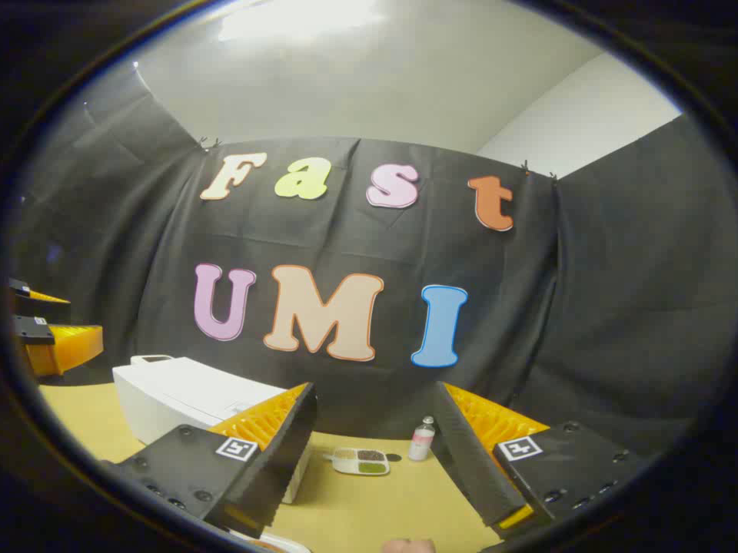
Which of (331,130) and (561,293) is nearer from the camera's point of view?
(561,293)

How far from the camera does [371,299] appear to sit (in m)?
0.76

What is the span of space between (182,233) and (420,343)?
1.04 metres

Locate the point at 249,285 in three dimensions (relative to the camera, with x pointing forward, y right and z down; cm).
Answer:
(75.2, -40.1, 3.2)

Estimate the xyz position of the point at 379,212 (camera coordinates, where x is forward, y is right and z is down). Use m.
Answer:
(0.811, 0.034, -0.249)

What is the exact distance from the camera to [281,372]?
718mm

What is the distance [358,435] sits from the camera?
692mm

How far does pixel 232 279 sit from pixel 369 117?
166.4 cm

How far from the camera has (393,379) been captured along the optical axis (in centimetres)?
72.4

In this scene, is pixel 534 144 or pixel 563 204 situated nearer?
pixel 563 204

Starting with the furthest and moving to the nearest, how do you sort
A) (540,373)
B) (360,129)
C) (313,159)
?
(360,129) → (313,159) → (540,373)

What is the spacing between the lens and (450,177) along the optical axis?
2.694ft

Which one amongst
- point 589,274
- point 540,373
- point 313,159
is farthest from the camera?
point 313,159

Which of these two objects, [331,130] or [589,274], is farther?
[331,130]

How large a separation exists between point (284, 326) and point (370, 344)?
28.6cm

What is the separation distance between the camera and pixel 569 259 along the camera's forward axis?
66.2 centimetres

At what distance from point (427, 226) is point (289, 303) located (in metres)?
0.54

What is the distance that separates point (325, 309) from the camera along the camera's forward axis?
753 mm

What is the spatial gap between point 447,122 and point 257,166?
4.803 feet

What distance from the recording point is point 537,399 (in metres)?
0.60

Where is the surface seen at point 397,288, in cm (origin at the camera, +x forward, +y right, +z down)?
(76.7, 9.1, 4.3)

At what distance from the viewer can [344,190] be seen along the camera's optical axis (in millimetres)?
828

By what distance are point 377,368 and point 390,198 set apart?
650mm
